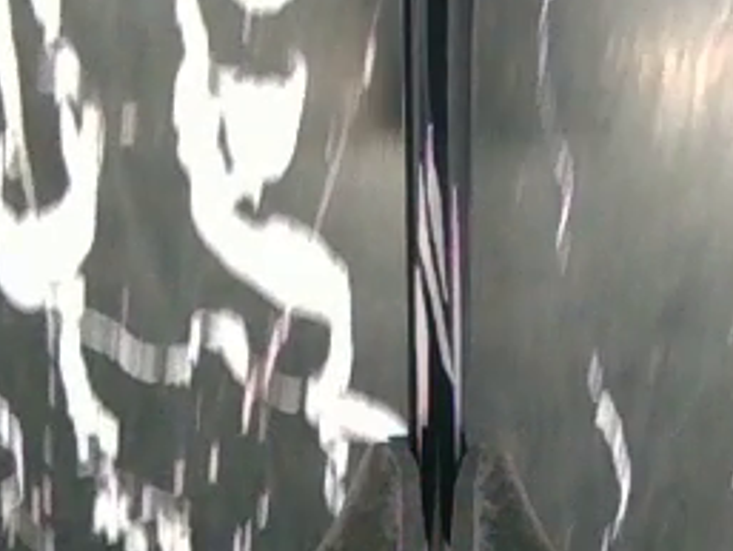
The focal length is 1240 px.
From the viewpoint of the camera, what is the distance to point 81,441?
0.251m

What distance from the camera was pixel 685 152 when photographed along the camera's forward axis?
0.211 meters

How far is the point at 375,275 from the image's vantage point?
228mm

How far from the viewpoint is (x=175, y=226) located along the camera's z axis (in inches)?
8.96

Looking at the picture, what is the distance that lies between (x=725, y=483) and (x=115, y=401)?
0.400 ft

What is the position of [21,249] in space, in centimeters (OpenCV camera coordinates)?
(-6.3, -0.5, 23.3)

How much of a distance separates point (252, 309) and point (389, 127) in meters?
0.045

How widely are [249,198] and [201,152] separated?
1.2 cm

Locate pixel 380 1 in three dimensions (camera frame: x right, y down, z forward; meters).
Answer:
(0.003, -0.045, 0.205)

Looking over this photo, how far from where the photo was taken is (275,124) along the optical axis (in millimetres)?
217

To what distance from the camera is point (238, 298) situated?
0.763 feet

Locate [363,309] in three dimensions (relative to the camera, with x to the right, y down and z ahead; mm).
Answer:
(0, 6, 231)

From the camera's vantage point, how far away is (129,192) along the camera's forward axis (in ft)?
0.740

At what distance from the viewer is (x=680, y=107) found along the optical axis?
20.8 centimetres

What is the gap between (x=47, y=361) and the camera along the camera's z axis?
24.3 centimetres
